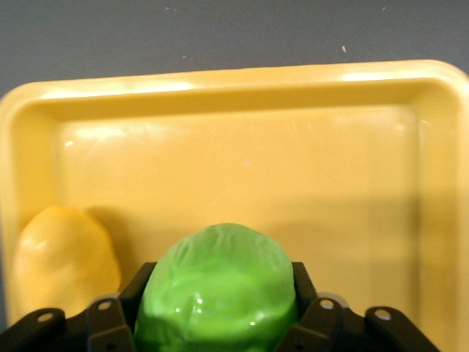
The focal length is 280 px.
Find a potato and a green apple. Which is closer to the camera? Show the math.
Potato: at (64, 256), depth ≈ 16.3 cm
Green apple: at (218, 286), depth ≈ 10.6 cm
Compare the depths: 10.6 < 16.3
Closer to the camera: green apple
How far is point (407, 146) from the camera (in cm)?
21.4
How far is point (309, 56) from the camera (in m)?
0.21
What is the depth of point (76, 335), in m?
0.10
